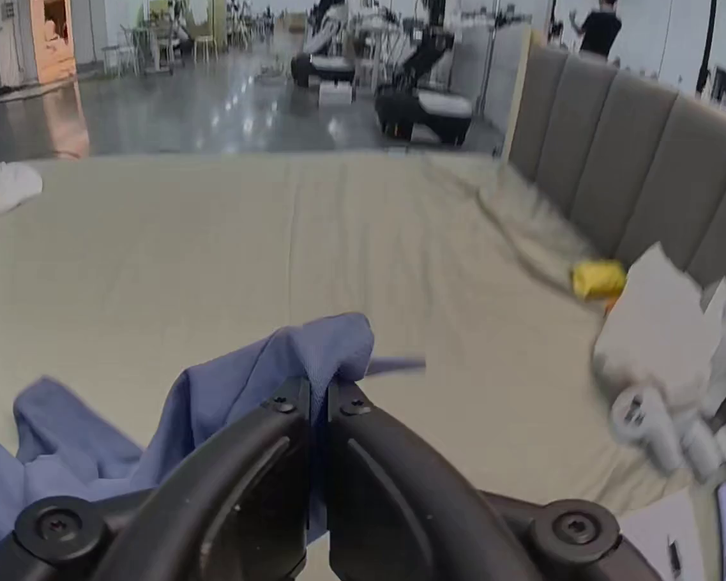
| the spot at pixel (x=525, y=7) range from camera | 180.3 cm. |
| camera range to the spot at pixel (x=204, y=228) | 59.0 cm. |
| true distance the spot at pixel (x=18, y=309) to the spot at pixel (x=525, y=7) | 292.0 cm. |
